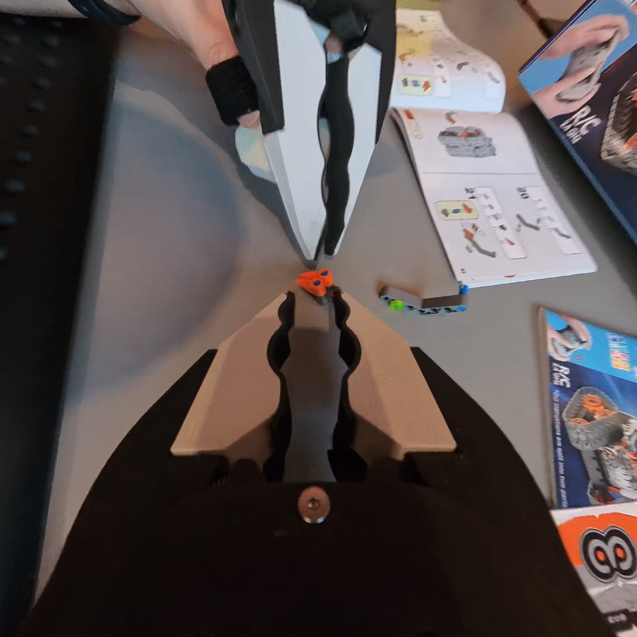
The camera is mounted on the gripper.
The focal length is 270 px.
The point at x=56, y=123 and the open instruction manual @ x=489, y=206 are 307 mm apart.
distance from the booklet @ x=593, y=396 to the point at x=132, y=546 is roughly 240 mm
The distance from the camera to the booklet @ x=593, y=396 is 169 mm.
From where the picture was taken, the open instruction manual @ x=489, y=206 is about 221 mm away.
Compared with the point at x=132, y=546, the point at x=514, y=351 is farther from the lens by 131 mm.
